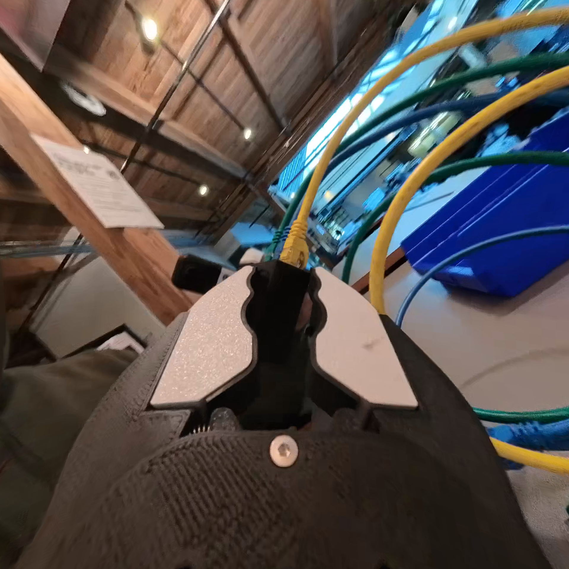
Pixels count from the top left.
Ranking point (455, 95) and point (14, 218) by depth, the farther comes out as point (455, 95).
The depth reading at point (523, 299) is 27 cm.
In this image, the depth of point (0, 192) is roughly 212 cm.
